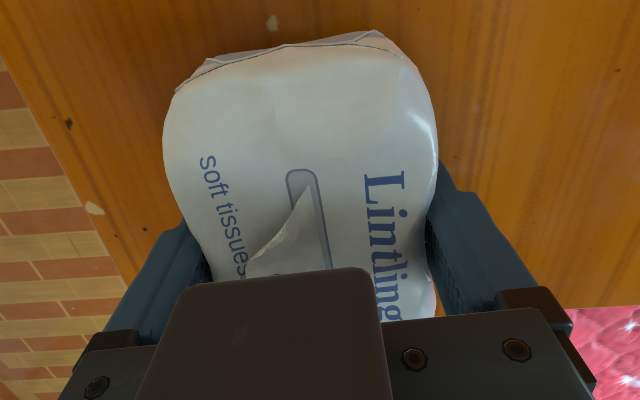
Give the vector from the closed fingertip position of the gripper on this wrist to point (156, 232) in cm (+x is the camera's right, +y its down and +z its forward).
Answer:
(-9.2, 1.9, 4.4)

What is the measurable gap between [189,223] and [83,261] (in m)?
1.35

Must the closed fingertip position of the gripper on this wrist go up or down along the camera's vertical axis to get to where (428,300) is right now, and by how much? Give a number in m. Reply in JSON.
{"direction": "down", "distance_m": 0.038}

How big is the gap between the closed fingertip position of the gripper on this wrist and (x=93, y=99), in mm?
110

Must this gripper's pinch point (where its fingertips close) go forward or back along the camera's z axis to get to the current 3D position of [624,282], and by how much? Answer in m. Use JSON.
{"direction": "forward", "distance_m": 0.065}

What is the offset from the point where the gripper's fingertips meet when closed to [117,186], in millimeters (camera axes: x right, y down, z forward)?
(-104, -7, 27)

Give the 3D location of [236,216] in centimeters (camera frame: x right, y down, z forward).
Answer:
(-2.6, 0.5, 11.2)

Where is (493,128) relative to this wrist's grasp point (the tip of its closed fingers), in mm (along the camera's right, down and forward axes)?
(82, -33, 9)

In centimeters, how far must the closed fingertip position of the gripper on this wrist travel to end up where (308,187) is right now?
4.9

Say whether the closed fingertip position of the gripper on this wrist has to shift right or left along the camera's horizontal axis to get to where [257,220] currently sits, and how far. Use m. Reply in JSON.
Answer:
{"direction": "left", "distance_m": 0.019}

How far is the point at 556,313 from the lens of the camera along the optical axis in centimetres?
7.6

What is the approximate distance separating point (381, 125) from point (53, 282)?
1.55 metres

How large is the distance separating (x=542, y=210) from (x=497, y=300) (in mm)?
137

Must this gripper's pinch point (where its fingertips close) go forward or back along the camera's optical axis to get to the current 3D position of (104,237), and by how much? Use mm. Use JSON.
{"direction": "forward", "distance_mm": 46}

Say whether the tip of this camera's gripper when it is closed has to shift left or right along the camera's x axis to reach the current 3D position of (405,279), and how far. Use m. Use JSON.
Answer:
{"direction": "right", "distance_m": 0.031}

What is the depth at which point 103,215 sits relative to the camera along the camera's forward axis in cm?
19.6

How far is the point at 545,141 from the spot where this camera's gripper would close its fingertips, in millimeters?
112

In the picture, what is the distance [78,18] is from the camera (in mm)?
142

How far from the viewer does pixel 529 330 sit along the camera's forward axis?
65 millimetres

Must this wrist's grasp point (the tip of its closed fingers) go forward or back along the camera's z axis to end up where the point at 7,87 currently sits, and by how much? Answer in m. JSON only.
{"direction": "forward", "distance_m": 0.735}
